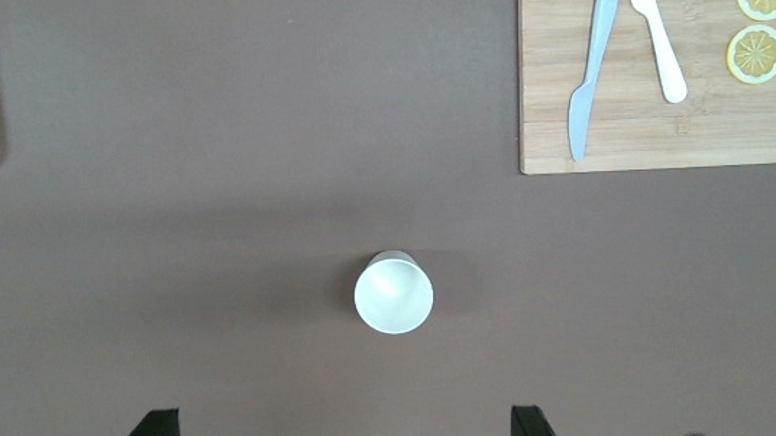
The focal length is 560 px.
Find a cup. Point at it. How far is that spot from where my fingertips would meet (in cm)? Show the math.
Where the fingertips would meet: pixel (345, 416), depth ~ 16.4 cm
Cup: pixel (394, 293), depth ~ 56.6 cm
Ahead = object depth - fingertip depth = 56.6 - 16.4 = 40.2 cm
Right of the fingertips ~ 2.3 cm
Down from the fingertips ~ 2.2 cm
Total distance = sqrt(ahead**2 + right**2 + down**2) = sqrt(40.2**2 + 2.3**2 + 2.2**2) = 40.3 cm
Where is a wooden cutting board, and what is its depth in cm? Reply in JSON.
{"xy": [731, 122], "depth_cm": 59.4}
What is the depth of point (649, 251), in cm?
62.6
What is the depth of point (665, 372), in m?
0.649
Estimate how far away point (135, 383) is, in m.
0.654
